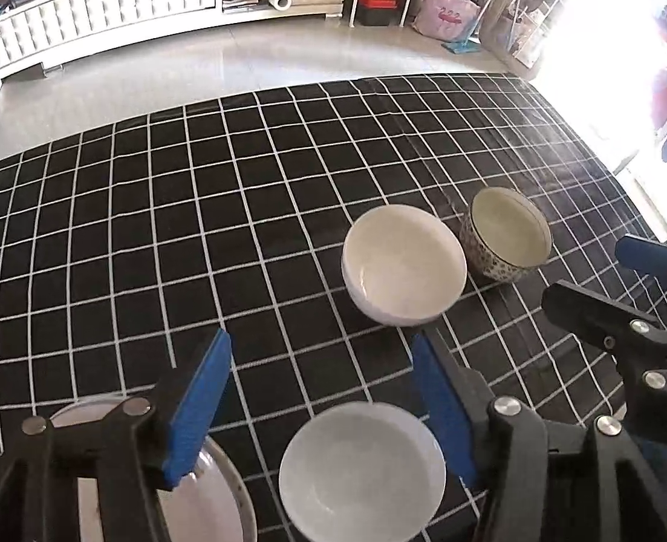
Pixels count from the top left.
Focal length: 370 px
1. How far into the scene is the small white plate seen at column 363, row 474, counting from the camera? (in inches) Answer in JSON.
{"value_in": 9.7}
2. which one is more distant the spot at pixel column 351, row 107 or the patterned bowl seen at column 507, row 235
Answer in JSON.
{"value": "spot at pixel column 351, row 107"}
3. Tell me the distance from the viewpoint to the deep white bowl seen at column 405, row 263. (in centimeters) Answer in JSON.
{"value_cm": 32.0}
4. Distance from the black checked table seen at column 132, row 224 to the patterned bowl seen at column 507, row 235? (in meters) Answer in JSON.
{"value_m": 0.380}
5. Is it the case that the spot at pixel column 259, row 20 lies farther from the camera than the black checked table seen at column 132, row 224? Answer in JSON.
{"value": true}
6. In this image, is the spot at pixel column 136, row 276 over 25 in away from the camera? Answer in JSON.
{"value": false}
